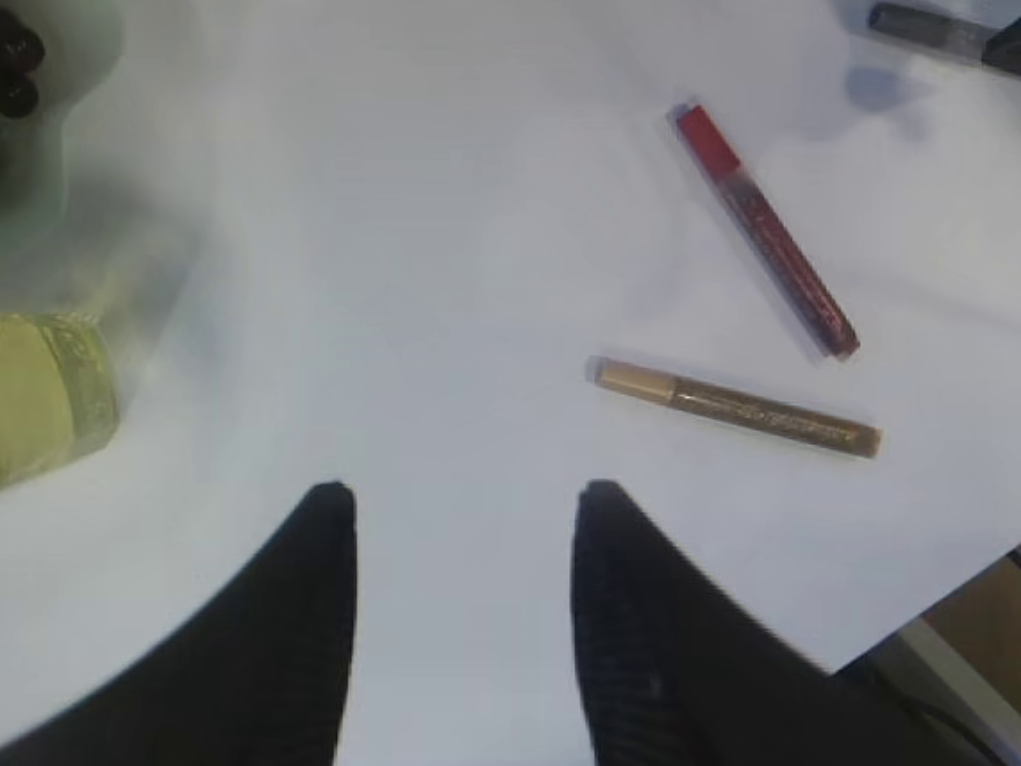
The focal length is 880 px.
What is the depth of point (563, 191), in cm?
38.9
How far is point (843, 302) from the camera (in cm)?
39.8
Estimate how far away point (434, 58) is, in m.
0.386
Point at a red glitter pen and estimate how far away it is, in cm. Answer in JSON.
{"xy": [796, 277], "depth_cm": 38.6}
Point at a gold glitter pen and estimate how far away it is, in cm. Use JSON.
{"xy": [689, 395], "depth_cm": 38.2}
